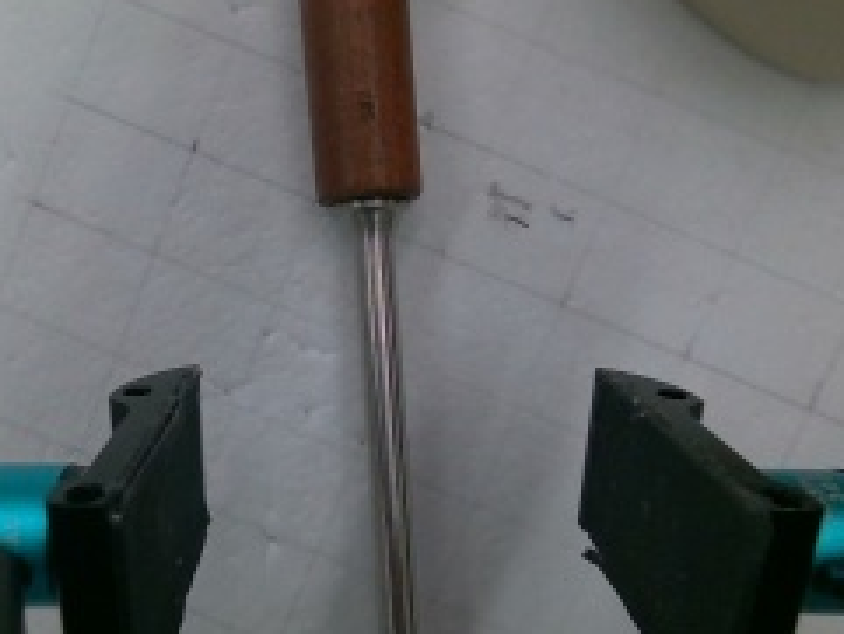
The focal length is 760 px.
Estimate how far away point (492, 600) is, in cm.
14.1
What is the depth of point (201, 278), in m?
0.136
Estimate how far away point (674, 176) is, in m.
0.131
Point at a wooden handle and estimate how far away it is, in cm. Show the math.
Position in the image: (369, 5)
Opposite edges: (310, 87), (411, 80)
Apparent size = sqrt((411 - 310)^2 + (87 - 80)^2) = 101 px
Physical size: about 1.6 cm
Depth = focal length * physical size / apparent size = 760 * 1.6 / 101 = 12.0 cm
